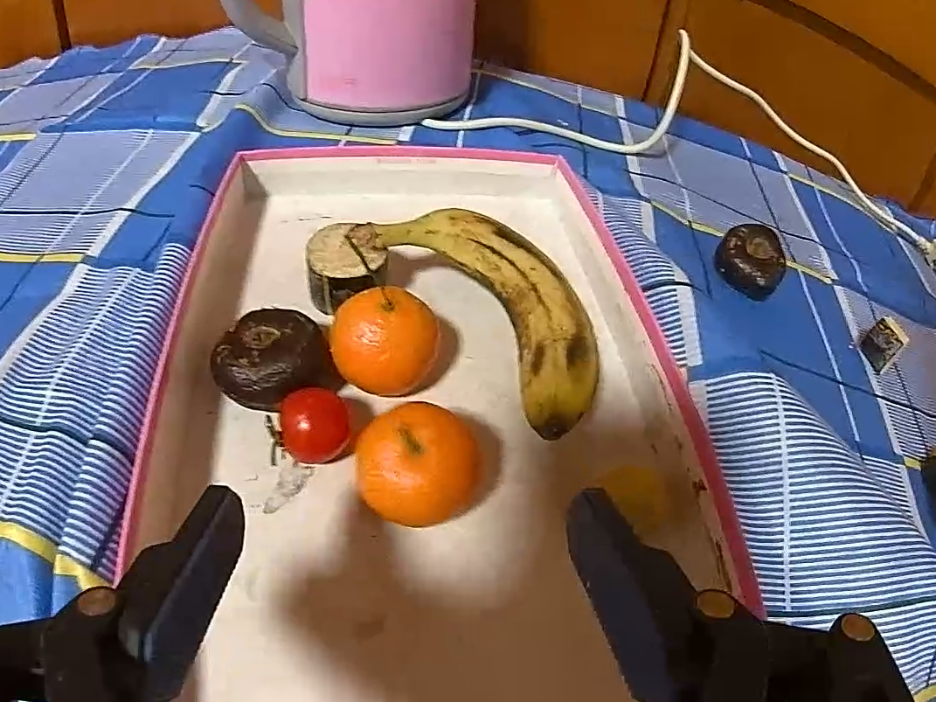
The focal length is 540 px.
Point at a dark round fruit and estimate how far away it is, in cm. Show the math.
Location: (266, 357)
Endpoints: (213, 379), (326, 339)
Apparent size = sqrt((326 - 213)**2 + (379 - 339)**2) = 120 px
Actual size ~ 4.4 cm
Depth = focal length * actual size / apparent size = 540 * 4.4 / 120 = 19.8 cm
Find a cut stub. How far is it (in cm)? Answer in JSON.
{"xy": [345, 266], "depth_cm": 21.6}
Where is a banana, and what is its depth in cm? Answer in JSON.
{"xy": [514, 290], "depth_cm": 21.6}
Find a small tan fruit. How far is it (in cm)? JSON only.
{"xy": [636, 496], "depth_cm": 15.8}
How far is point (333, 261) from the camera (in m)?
0.217
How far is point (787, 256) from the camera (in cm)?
31.0
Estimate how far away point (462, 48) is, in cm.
34.7
